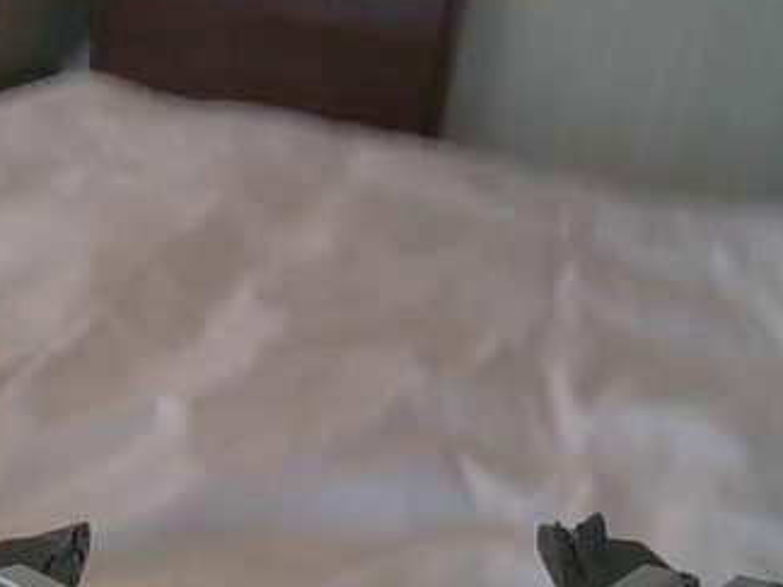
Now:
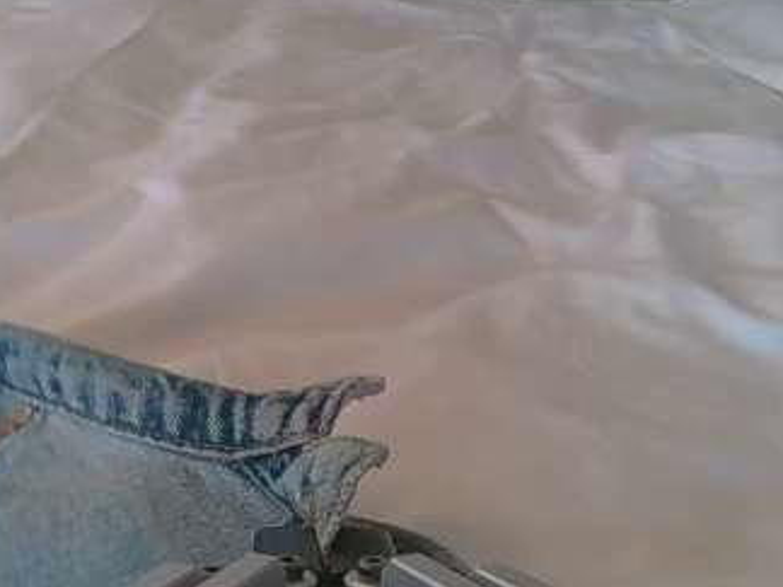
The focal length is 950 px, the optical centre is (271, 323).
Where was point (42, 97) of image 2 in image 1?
[108, 285]
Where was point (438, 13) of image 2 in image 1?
[502, 208]
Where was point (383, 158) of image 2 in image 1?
[376, 393]
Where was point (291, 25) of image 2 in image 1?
[356, 213]
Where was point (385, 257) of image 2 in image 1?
[341, 503]
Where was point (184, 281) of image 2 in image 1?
[166, 507]
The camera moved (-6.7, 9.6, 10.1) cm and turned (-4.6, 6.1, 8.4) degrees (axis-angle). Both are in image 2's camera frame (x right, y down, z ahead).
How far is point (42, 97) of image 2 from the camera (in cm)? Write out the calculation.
Same point in image 1: (108, 285)
Lens distortion: small
Without the rotation = (108, 285) rotated by (4.6, -6.1, -8.4) degrees = (-9, 239)
Shift in y = 239 − 97 = 142 px
Pixels from centre = 239 − 323 = -84 px
Depth = (focal length × move down − pixels from centre × move ahead) / shift = (950 × 9.6 − (-84) × 10.1) / 142 = (9120 − (-848.4)) / 142 = 9968.4 / 142 = 70.2 cm
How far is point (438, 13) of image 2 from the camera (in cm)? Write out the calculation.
Same point in image 1: (502, 208)
Lens distortion: small
Without the rotation = (502, 208) rotated by (4.6, -6.1, -8.4) degrees = (375, 108)
Shift in y = 108 − 13 = 95 px
Pixels from centre = 108 − 323 = -215 px
Depth = (focal length × move down − pixels from centre × move ahead) / shift = (950 × 9.6 − (-215) × 10.1) / 95 = (9120 − (-2171.5)) / 95 = 11291.5 / 95 = 118.9 cm
